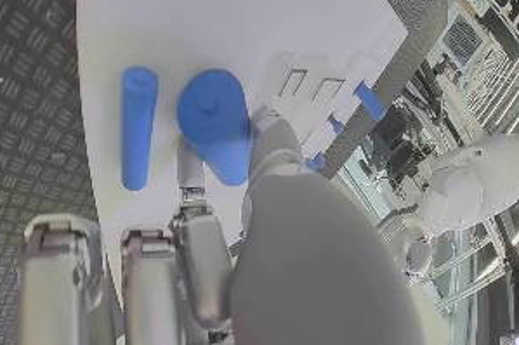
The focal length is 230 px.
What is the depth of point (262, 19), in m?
0.108
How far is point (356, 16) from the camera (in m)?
0.157
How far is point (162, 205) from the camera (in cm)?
17.2
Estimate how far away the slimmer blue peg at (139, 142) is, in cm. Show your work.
Actual span ≈ 4.8 cm
Opposite edges: (139, 66), (139, 189)
Span in pixels = 189 - 66 = 123 px
Depth = focal length · actual span / span in pixels = 230 · 4.8 / 123 = 9.0 cm
